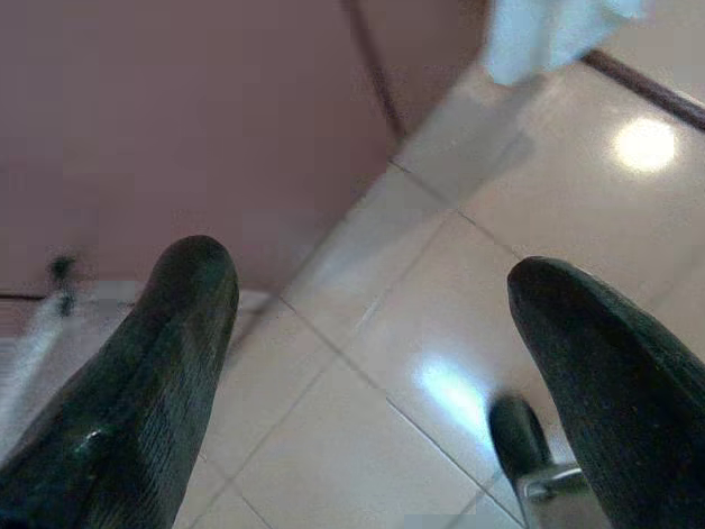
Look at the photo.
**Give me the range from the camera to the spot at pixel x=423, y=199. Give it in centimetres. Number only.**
73.4

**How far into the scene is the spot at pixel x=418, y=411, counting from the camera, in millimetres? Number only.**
692

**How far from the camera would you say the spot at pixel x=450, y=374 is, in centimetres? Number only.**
68.2

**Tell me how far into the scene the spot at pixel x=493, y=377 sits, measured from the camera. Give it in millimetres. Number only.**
669

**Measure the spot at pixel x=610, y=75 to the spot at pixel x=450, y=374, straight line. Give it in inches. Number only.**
20.2

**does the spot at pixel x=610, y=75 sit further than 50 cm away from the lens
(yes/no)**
Yes

